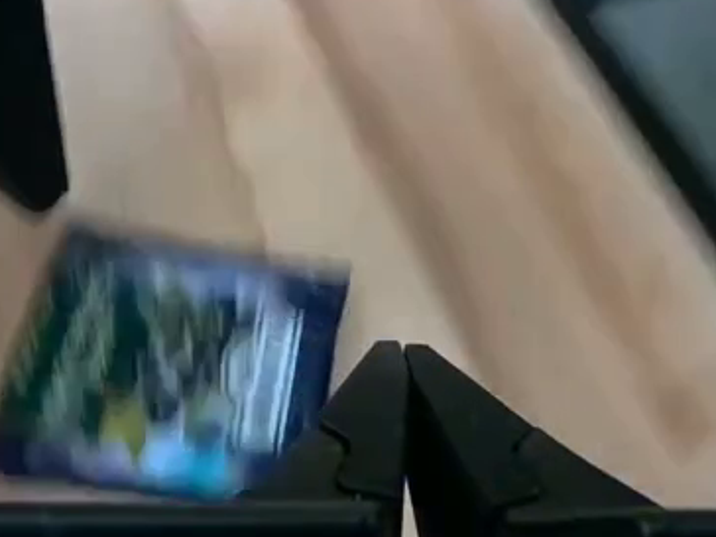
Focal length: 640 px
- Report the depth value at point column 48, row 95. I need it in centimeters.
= 12.6
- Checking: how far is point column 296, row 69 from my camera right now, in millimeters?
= 221
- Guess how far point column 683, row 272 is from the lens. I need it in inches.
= 8.3
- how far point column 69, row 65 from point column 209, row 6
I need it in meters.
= 0.054
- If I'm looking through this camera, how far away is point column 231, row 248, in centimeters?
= 18.6
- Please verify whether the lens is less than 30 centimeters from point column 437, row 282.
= yes
